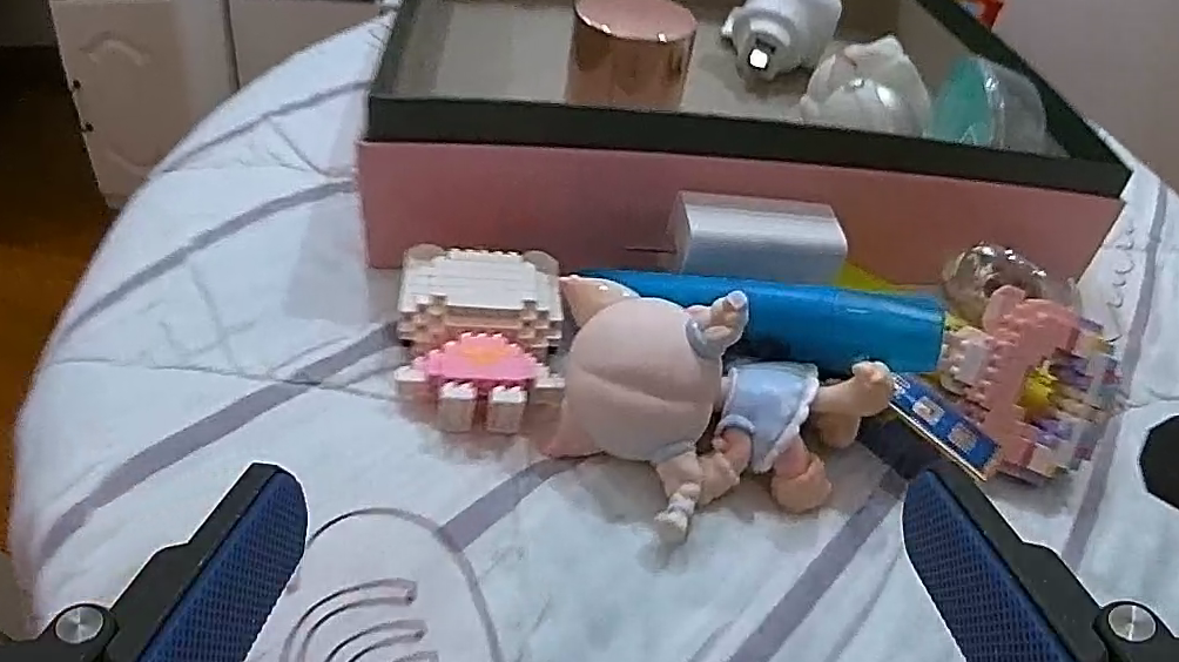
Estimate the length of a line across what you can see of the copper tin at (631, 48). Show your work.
Physical size ≈ 4.3 cm
Edge pixels: (571, 43), (691, 54)
Apparent size = sqrt((691 - 571)^2 + (54 - 43)^2) = 121 px
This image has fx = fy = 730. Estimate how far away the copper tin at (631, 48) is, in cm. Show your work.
Depth = focal length * physical size / apparent size = 730 * 4.3 / 121 = 25.9 cm
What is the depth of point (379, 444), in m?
0.167
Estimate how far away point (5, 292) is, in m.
1.016
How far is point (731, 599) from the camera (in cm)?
14.8
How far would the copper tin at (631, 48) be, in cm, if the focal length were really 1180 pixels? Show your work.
Depth = focal length * physical size / apparent size = 1180 * 4.3 / 121 = 41.9 cm
